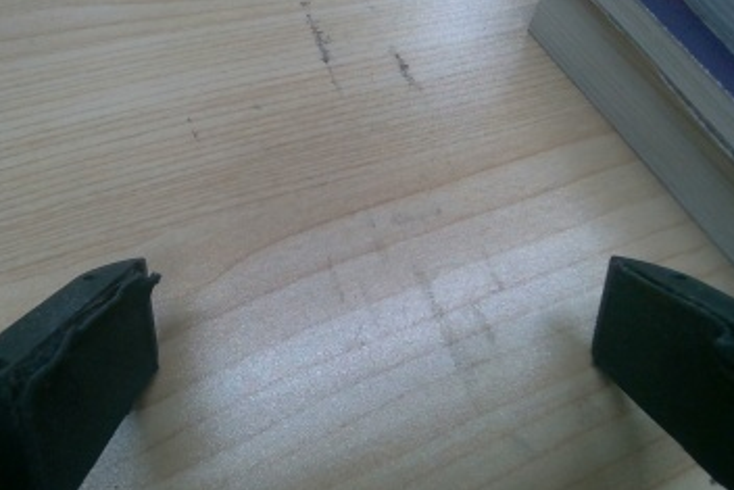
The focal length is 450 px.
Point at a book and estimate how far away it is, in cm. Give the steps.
Position in the image: (591, 46)
Opposite edges: (643, 158), (696, 111)
Span in the image = sqrt((696 - 643)^2 + (158 - 111)^2) = 71 px
True span: about 1.8 cm
Distance from the camera = focal length * true span / span in the image = 450 * 1.8 / 71 = 11.4 cm
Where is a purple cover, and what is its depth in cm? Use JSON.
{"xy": [691, 34], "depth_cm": 9.8}
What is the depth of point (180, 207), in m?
0.115
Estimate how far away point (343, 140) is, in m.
0.123
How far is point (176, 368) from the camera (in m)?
0.097
